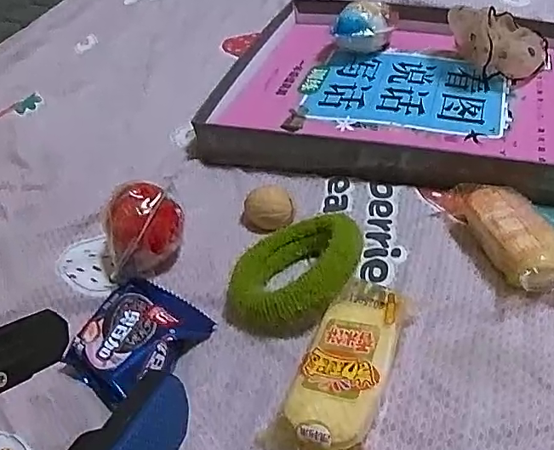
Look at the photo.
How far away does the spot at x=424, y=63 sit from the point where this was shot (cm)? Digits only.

45.7

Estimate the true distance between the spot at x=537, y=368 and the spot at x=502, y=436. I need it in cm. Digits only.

4.2

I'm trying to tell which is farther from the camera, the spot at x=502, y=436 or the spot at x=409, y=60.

spot at x=409, y=60

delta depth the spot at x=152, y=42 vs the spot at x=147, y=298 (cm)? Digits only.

26.9

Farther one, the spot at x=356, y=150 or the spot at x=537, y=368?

spot at x=356, y=150

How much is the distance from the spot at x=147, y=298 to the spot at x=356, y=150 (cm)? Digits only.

17.1

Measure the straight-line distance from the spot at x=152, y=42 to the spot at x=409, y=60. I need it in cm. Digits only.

29.1

